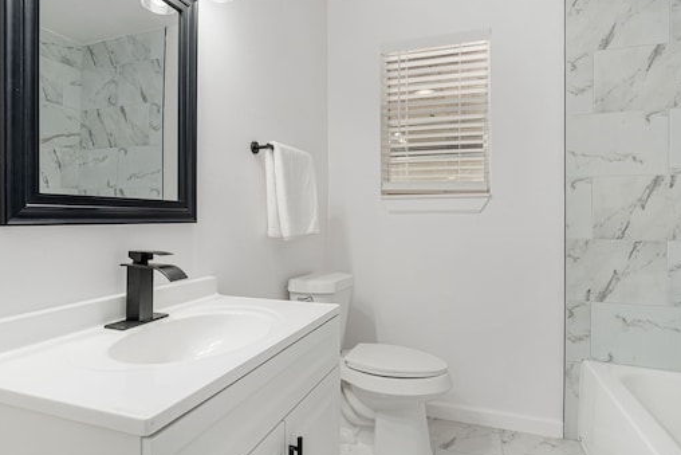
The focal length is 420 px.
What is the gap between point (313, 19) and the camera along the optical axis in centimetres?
229

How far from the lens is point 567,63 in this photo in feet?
6.78

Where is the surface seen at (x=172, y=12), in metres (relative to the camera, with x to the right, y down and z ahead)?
(-0.51, -0.65, 1.26)

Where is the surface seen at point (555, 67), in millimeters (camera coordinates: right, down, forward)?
(1062, -791, 2096)

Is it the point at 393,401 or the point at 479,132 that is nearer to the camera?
the point at 393,401

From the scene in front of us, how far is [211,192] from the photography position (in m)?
1.47

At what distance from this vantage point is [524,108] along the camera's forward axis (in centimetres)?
215

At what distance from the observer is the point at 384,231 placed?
7.90 ft

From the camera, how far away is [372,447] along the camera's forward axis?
1.94 meters

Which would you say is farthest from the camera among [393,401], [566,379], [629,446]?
[566,379]

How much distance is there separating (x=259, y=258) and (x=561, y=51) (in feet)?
5.79

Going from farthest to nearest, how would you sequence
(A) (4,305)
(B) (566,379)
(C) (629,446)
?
1. (B) (566,379)
2. (C) (629,446)
3. (A) (4,305)

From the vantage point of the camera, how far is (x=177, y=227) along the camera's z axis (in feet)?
4.34

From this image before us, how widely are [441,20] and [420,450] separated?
6.94 feet

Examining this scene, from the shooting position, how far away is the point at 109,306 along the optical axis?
1.05m

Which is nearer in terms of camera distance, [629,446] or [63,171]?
[63,171]

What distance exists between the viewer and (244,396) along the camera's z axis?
80 cm

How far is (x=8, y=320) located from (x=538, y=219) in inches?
83.2

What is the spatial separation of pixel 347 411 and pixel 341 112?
1.61m

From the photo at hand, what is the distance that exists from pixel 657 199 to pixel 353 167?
1.47 metres

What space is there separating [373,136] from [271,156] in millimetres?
866

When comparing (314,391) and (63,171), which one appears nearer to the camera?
(63,171)

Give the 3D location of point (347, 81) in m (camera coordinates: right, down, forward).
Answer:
(0.04, -0.86, 2.45)
